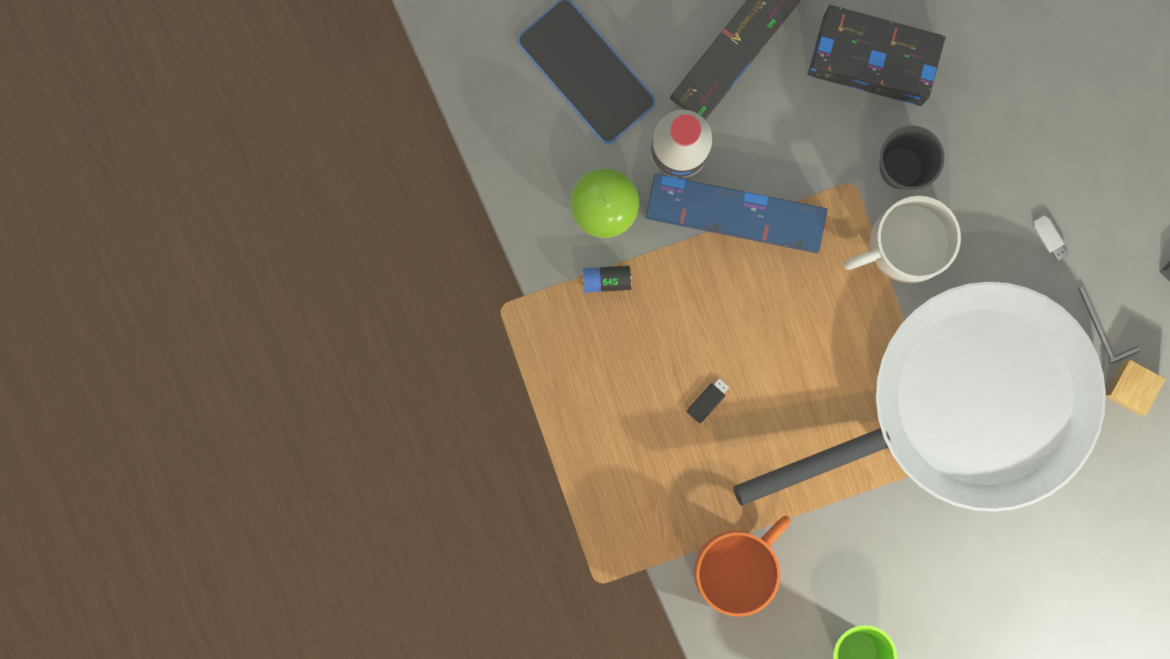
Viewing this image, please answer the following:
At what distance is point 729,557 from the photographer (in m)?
3.226

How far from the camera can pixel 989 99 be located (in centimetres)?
325.0

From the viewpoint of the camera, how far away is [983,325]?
3236 millimetres

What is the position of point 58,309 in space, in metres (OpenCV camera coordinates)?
(-0.695, -0.026, 4.036)

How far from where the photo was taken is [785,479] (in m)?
3.167

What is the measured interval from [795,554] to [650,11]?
59.6 centimetres

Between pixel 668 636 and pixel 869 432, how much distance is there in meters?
0.894

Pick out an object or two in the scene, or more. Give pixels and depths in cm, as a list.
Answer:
- battery [607,278]: 321.5 cm
- bottle [680,144]: 302.1 cm

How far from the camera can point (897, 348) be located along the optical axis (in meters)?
3.207

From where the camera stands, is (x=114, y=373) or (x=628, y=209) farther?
(x=114, y=373)

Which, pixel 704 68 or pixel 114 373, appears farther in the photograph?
pixel 114 373

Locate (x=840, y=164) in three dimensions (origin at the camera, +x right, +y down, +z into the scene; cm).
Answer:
(27.1, -17.5, 324.7)

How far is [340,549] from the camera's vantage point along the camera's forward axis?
4.024 meters

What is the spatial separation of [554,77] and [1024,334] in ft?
1.860

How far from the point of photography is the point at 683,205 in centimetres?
320.9

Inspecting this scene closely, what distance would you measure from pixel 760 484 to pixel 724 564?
11.4 cm

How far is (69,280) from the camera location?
4.037 metres
